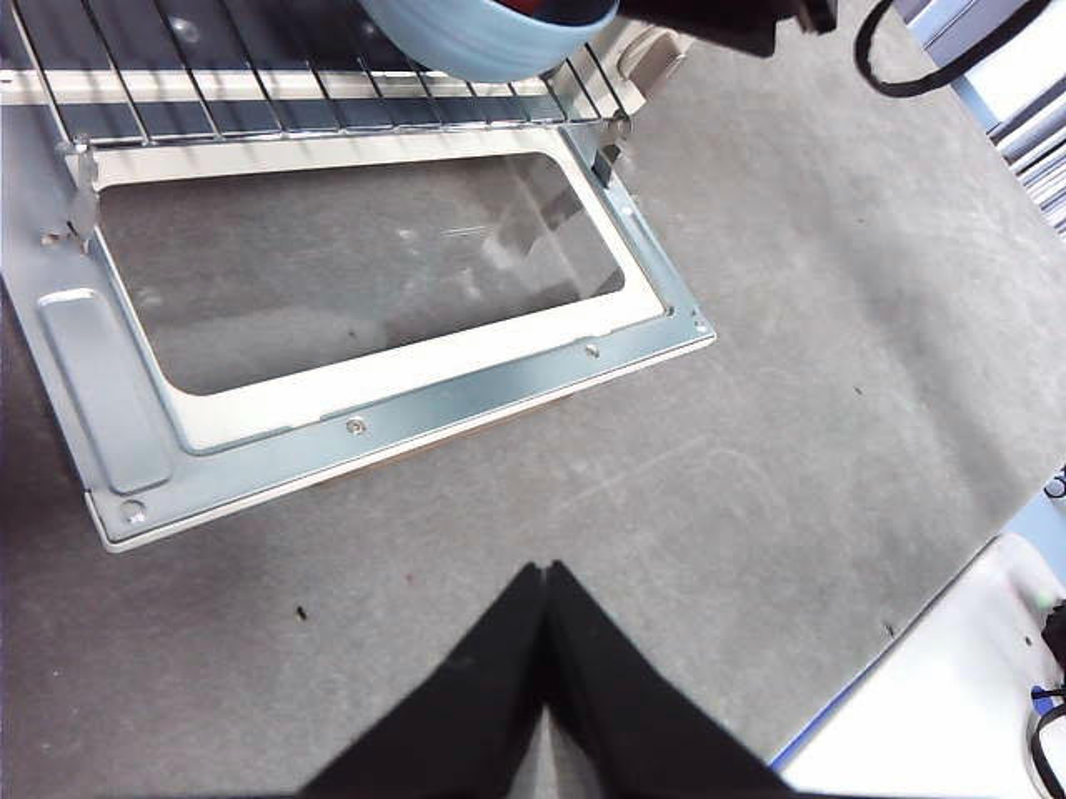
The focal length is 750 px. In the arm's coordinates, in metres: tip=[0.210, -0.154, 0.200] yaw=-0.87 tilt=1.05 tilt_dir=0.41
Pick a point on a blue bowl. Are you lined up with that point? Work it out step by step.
Blue bowl: pixel (475, 40)
Spot straight below the gripper: (310, 772)
Error right in the picture ~ -0.006 m (as if seen from straight overhead; perspective puts the point's pixel right of the landing spot)
Error up in the picture ~ 0.238 m
Picture right, in the arm's axes = (cos(yaw), sin(yaw)) = (cos(-0.87), sin(-0.87)) = (0.645, -0.764)
Picture up, in the arm's axes = (-sin(yaw), cos(yaw)) = (0.764, 0.645)
Move = error right * picture right + error up * picture up = -0.006 * (0.645, -0.764) + 0.238 * (0.764, 0.645) = (0.178, 0.158) m
Goal = tip + move = (0.210, -0.154) + (0.178, 0.158) = (0.388, 0.004) m
Length of the move = sqrt(0.178**2 + 0.158**2) = 0.238 m
Lined up (within 0.02 m)? 0.238 >= 0.02, so no
